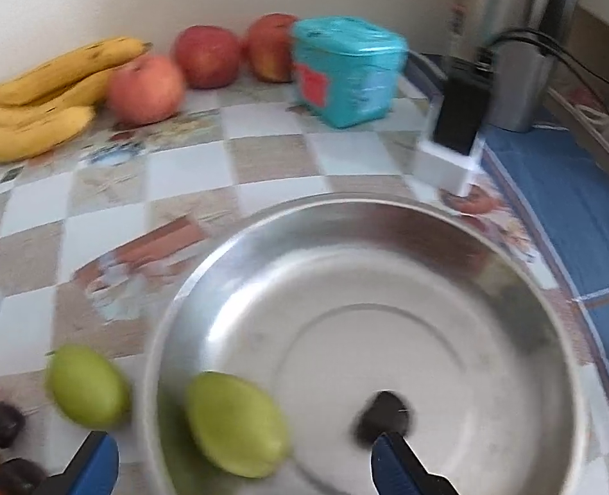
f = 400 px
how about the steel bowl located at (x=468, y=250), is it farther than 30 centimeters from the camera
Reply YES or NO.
NO

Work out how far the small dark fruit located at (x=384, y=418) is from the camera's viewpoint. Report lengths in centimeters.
It's about 16.7 centimeters away.

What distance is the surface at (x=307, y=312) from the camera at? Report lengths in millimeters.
The depth is 221 millimeters.

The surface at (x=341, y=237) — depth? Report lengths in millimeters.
Looks like 242 millimeters.

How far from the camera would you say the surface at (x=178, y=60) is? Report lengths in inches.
14.2 inches, roughly.

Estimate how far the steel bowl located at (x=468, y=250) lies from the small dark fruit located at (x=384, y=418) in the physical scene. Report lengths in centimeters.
Straight line: 11.9 centimeters.

